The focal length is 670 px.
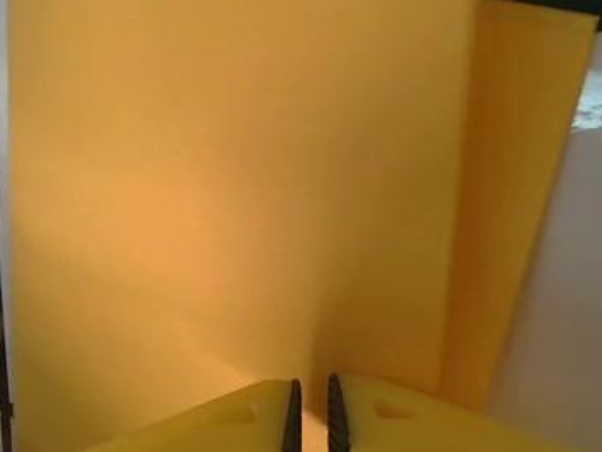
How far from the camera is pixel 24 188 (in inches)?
5.12

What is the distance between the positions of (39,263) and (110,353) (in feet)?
0.076

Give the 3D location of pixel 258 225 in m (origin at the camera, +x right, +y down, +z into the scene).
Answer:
(-0.006, 0.000, 0.102)

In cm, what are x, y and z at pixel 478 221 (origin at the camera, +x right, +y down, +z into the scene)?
(2.4, -0.1, 8.9)

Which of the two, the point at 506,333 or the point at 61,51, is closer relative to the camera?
the point at 506,333

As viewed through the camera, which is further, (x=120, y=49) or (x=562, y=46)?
(x=120, y=49)

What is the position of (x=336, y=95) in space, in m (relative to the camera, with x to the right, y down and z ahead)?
(0.005, -0.018, 0.090)

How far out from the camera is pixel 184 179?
0.107 m

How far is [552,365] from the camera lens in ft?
0.291

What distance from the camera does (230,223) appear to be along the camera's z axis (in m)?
0.105

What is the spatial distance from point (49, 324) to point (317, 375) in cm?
6.5

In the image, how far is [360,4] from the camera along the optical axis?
0.085 metres

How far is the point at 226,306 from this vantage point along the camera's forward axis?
0.361ft

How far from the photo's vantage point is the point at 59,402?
146mm

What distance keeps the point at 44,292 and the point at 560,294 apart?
0.325 feet

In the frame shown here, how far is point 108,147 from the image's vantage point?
0.114 metres

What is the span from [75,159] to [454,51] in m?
0.072

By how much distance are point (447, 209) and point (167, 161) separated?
47 mm

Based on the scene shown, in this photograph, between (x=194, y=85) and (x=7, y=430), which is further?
(x=7, y=430)

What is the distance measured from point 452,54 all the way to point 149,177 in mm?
55

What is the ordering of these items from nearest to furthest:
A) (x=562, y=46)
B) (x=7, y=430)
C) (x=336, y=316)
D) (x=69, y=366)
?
(x=562, y=46) < (x=336, y=316) < (x=69, y=366) < (x=7, y=430)

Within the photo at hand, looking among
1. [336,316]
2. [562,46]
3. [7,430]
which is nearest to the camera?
[562,46]

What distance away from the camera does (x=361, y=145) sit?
90 millimetres
